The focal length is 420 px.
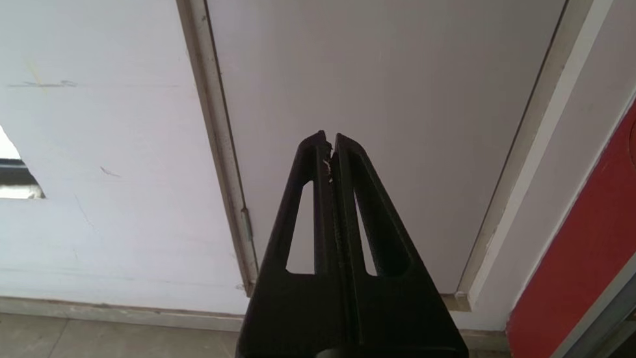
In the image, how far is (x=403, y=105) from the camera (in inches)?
28.24

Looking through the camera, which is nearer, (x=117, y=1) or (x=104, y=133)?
(x=117, y=1)

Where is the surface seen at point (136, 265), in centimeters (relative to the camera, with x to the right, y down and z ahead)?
(-45.4, 21.7, 104.1)

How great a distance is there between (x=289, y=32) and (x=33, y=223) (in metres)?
0.77

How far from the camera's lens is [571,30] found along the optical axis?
24.13 inches

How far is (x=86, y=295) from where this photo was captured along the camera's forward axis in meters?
1.17

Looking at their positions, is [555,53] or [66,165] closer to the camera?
[555,53]

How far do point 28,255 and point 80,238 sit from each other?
0.667ft

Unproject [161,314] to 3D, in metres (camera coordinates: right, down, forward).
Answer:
(-0.440, 0.381, 1.176)

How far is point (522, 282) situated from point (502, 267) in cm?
7.0

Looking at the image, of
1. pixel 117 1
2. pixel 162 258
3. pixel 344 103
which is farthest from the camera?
pixel 162 258

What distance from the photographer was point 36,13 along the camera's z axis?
600 millimetres

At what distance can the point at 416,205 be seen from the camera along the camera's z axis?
0.88m

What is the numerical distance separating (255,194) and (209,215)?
4.38 inches

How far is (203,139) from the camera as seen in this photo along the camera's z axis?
753mm

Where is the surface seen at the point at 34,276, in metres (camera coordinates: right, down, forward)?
(-0.777, 0.269, 1.120)

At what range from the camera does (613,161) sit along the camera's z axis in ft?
2.23

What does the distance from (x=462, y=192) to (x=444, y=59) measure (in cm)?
29.7

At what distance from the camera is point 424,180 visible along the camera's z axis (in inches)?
32.63

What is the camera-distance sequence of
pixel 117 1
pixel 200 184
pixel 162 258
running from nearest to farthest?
pixel 117 1 → pixel 200 184 → pixel 162 258

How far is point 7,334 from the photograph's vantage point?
3.955ft

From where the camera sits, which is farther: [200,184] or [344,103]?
[200,184]

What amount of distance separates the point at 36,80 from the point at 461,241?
0.88m
